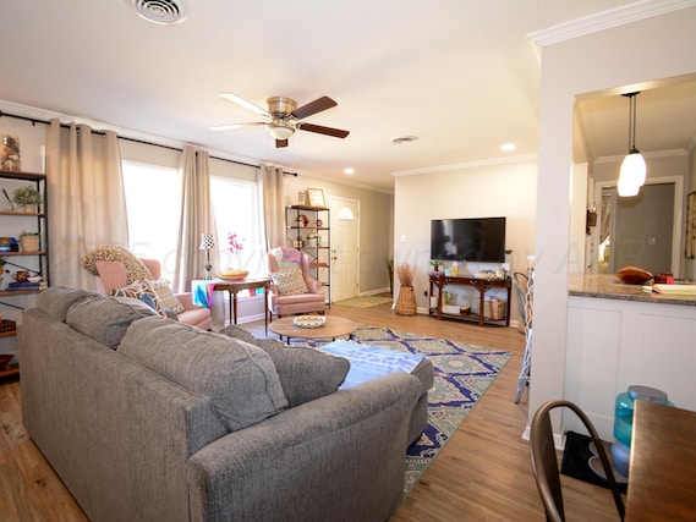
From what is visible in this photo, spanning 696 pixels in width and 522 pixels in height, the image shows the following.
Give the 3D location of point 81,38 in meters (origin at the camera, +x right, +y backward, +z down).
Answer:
(-1.72, -2.10, -1.44)

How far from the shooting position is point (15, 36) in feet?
6.79

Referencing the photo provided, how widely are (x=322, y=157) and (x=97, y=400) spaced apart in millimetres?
4487

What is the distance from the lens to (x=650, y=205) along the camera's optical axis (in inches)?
255

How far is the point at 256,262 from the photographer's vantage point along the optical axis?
18.1ft

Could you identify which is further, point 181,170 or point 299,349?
point 181,170

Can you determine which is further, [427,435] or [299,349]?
[427,435]

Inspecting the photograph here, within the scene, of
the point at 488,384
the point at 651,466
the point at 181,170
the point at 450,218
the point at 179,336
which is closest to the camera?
the point at 651,466

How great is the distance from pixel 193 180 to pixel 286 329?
2.61m

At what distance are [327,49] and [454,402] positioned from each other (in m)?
2.81

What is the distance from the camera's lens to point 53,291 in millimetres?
1999

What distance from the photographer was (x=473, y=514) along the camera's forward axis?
5.48ft

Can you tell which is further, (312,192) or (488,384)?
(312,192)

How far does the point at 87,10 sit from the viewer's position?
185cm

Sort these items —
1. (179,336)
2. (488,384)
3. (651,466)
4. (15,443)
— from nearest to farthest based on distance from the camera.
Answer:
(651,466) → (179,336) → (15,443) → (488,384)

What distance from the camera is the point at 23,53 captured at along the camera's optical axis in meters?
2.26

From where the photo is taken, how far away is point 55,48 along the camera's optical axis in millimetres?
2204

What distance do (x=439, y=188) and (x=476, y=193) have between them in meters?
0.63

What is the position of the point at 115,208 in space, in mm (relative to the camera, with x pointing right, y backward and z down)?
(-2604, -3665, -588)

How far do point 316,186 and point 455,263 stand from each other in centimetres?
296

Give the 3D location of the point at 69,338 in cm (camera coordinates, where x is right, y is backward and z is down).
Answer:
(-131, -153, 36)

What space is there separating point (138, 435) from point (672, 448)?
1479 mm

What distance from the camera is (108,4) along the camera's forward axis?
1.81 metres
